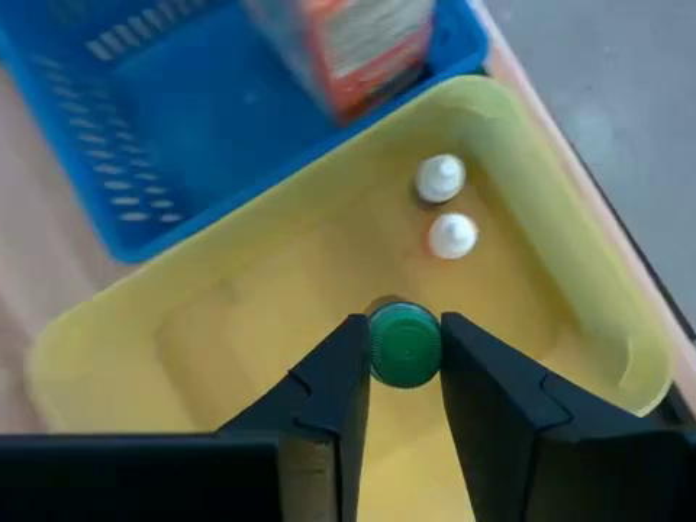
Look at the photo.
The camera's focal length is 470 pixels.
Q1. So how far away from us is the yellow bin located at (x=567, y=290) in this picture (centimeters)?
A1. 19.3 cm

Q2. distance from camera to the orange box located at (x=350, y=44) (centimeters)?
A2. 12.5 cm

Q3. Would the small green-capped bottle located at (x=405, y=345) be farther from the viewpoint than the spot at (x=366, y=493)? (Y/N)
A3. N

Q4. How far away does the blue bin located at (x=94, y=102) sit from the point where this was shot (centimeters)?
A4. 20.2 cm

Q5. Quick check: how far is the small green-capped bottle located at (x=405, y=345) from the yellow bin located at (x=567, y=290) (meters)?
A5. 0.126 m

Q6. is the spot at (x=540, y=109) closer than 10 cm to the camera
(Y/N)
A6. N

